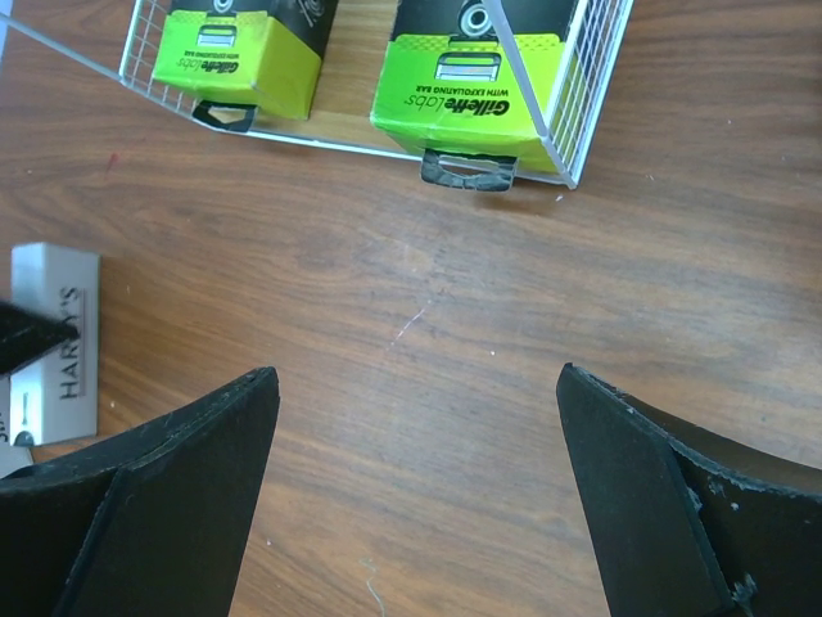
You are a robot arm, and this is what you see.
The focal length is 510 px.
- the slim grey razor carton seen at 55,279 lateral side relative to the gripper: Left.
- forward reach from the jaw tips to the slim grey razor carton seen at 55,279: 21.3 cm.
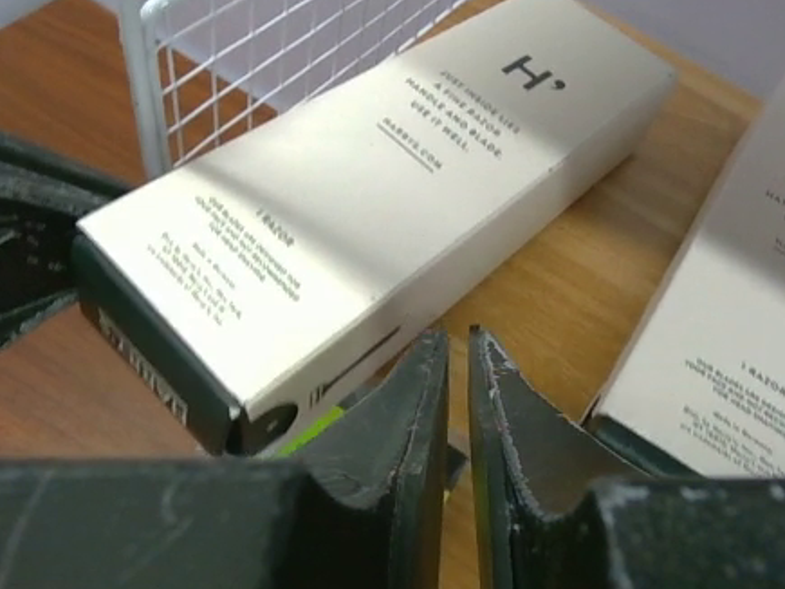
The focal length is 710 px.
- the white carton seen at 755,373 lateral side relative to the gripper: Right.
